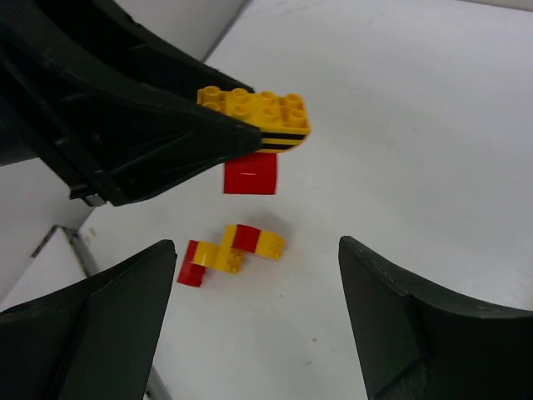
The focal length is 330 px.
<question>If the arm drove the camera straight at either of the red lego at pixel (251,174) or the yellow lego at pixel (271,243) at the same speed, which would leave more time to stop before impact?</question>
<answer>The yellow lego.</answer>
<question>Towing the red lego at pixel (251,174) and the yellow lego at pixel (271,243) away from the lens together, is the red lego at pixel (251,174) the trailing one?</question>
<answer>Yes.</answer>
